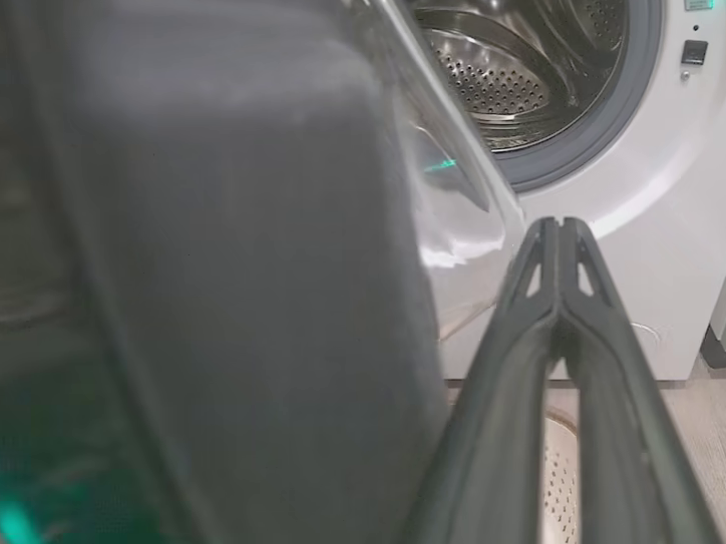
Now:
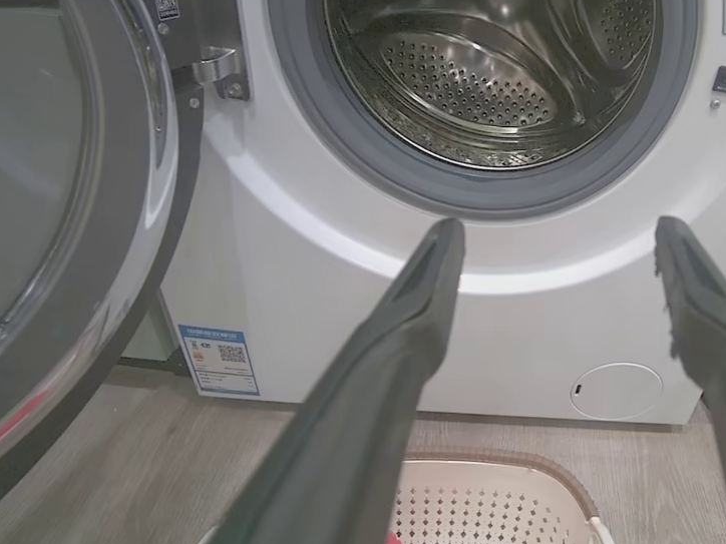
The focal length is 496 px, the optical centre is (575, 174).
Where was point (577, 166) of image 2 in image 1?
[564, 141]
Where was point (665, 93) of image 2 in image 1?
[638, 68]
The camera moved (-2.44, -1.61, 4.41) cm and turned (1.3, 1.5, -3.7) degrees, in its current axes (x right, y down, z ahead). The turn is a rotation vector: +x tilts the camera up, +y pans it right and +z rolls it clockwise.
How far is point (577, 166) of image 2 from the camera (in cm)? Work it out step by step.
Match in image 1: (564, 141)
Lens distortion: small
With the camera's turn undone = (564, 141) rotated by (-1.3, -1.5, 3.7) degrees = (553, 151)
Parallax in x = 553 - 577 = -24 px
Pixels from centre = 553 - 575 = -22 px
Depth = (focal length × move right - pixels from centre × move ahead) / parallax = (496 × (-2.44) - (-22) × 4.41) / (-24) = (-1210.24 - (-97.02)) / (-24) = -1113.22 / (-24) = 46.4 cm
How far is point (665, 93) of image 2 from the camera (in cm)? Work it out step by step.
Match in image 1: (638, 68)
Lens distortion: small
With the camera's turn undone = (638, 68) rotated by (-1.3, -1.5, 3.7) degrees = (631, 84)
Parallax in x = 631 - 665 = -34 px
Pixels from centre = 631 - 575 = 56 px
Depth = (focal length × move right - pixels from centre × move ahead) / parallax = (496 × (-2.44) - 56 × 4.41) / (-34) = (-1210.24 - 246.96) / (-34) = -1457.2 / (-34) = 42.9 cm
